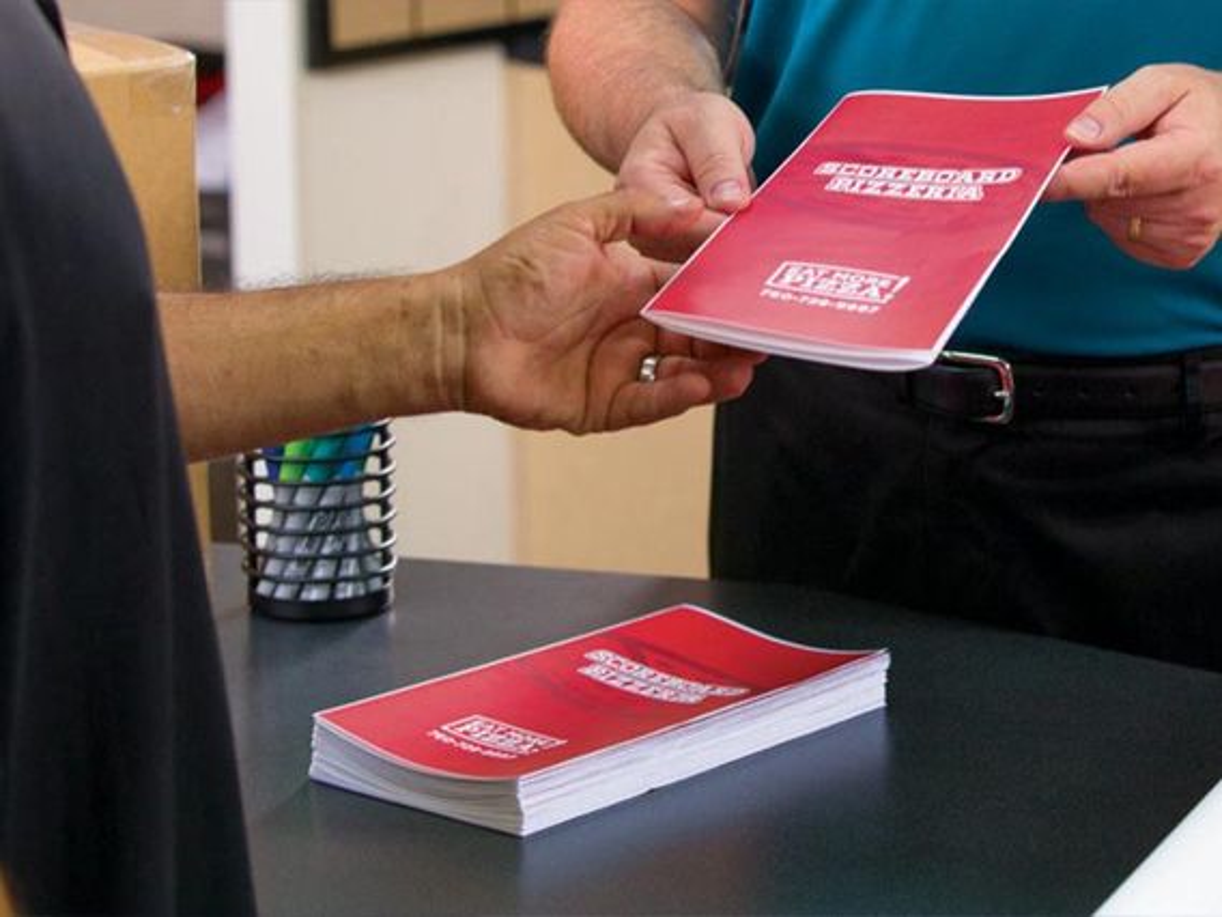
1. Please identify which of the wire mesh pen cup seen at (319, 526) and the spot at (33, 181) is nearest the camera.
the spot at (33, 181)
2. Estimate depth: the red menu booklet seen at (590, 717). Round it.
156 centimeters
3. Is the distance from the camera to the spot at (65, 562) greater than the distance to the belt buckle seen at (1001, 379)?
no
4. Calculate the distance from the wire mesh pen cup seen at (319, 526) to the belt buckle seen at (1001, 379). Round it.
37 centimeters
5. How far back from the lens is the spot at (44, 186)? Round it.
111 centimeters
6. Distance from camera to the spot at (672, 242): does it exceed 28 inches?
yes
